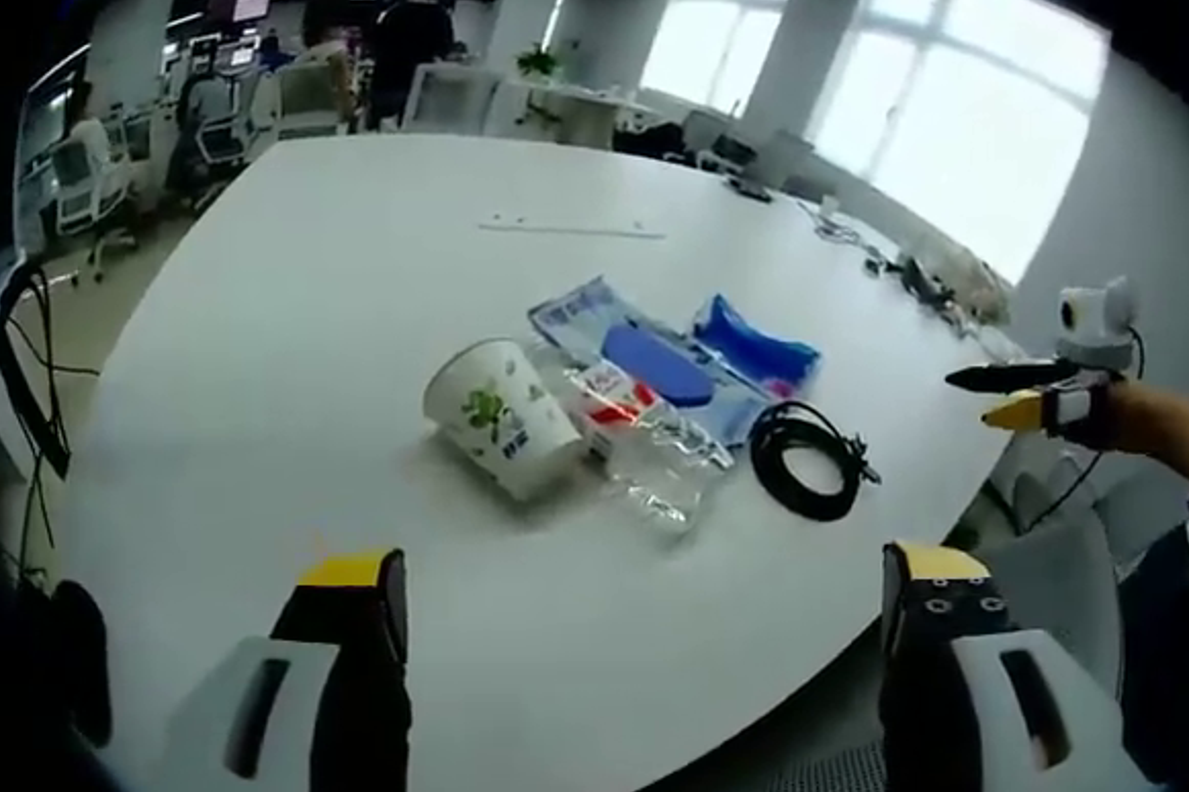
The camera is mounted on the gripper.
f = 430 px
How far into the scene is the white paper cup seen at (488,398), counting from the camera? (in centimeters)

22.9 cm

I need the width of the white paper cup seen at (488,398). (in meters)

0.061 m

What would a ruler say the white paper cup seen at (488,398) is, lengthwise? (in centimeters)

9.0 cm

